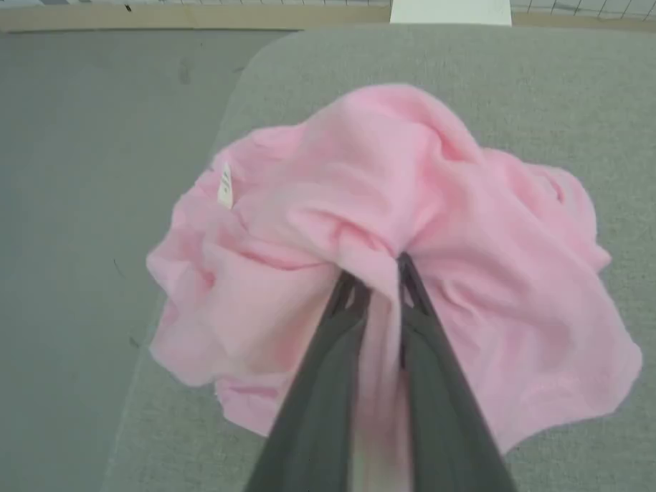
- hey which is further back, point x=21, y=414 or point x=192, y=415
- point x=21, y=414
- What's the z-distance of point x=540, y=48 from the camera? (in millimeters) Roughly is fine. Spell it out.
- two hundred twenty-nine millimetres
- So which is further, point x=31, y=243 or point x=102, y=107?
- point x=102, y=107
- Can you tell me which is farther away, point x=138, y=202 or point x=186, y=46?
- point x=186, y=46
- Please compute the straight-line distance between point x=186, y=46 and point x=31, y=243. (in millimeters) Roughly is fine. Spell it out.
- five hundred eight millimetres
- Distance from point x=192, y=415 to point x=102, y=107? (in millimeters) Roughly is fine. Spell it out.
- eight hundred twelve millimetres
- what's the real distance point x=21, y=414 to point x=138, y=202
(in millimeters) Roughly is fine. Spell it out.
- three hundred fifty-two millimetres
